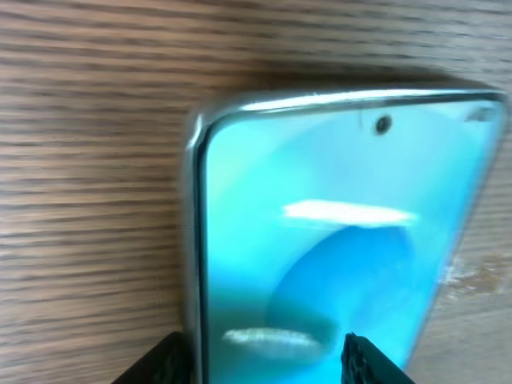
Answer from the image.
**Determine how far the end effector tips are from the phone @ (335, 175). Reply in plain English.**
About 0.047 m.

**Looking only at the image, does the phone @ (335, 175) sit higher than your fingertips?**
Yes.

